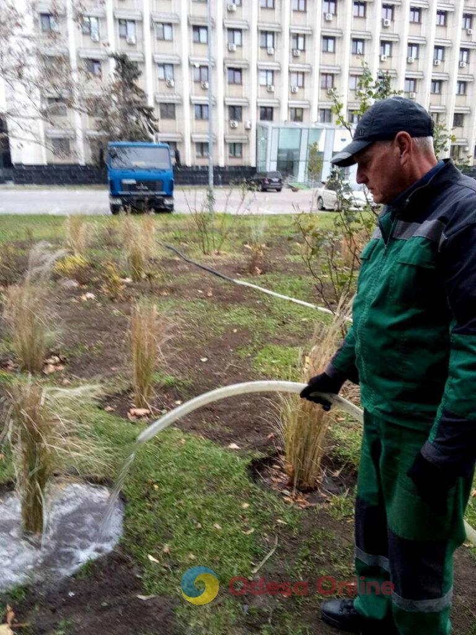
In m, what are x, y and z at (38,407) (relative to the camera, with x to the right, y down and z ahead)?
(-0.87, 0.39, 2.39)

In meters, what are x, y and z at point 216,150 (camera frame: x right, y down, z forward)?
(-1.57, -12.29, 40.66)

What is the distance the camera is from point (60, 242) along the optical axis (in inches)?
381

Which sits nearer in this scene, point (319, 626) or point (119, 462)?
point (319, 626)

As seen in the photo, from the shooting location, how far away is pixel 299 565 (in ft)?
8.04

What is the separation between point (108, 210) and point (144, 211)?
18.6 ft

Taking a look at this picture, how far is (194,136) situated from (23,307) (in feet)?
126

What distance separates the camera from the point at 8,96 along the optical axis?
846cm

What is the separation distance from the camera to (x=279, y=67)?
41625mm

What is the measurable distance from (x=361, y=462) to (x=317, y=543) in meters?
0.77

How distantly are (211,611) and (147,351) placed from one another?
187cm

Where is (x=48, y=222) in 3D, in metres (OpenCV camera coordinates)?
(-4.59, -2.29, 13.38)

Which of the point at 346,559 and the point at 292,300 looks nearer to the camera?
the point at 346,559

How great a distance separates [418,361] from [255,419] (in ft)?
7.32

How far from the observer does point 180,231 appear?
38.4 ft

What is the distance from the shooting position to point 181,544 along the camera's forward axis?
8.23 feet

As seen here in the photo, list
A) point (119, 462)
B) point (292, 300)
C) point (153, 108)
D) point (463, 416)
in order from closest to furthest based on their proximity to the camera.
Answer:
point (463, 416), point (119, 462), point (292, 300), point (153, 108)

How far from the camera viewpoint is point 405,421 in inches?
66.6

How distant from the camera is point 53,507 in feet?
8.92

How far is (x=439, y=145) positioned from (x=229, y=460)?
3259 mm

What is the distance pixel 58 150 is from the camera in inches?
326

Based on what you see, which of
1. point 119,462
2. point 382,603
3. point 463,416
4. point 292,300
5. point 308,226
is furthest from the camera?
point 292,300

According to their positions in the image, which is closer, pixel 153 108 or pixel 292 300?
pixel 292 300
